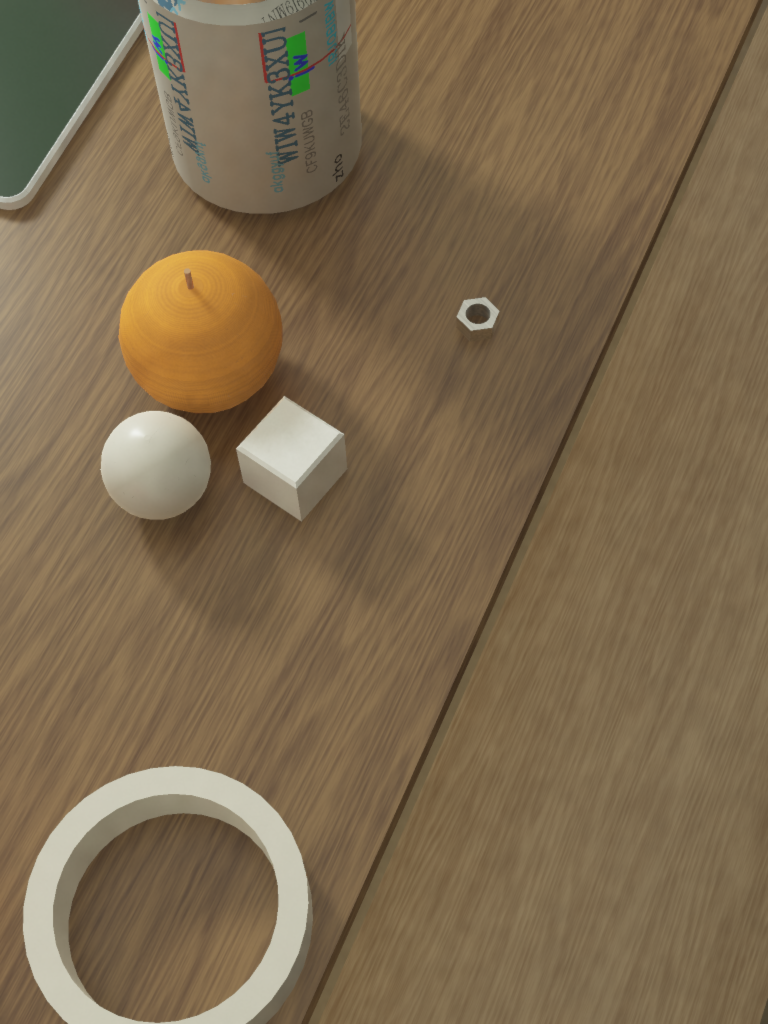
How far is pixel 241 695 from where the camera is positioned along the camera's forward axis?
1.771 ft

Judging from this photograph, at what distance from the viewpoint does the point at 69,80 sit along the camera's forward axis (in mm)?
678

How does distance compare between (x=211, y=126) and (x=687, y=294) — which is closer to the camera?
(x=211, y=126)

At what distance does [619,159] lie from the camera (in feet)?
2.161

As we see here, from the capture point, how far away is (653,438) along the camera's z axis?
1335mm

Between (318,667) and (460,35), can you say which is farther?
(460,35)

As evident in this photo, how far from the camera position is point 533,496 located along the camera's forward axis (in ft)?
1.893

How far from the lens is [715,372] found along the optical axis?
1.368 metres

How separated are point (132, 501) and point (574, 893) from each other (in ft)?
2.336

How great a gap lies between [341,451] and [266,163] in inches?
5.40

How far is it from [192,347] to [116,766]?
0.161 meters

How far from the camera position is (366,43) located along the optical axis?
2.285 ft

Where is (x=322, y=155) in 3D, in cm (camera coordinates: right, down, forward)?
(-2.7, -15.5, 62.2)

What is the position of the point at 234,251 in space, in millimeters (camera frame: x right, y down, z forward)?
(-67, -116, 638)

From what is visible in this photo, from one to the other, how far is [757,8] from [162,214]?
0.311 m

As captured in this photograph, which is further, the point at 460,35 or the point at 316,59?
the point at 460,35

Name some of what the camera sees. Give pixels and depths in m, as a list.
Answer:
- cube (292,458): 0.553 m
- ball (155,465): 0.541 m

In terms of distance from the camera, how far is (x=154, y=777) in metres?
0.501
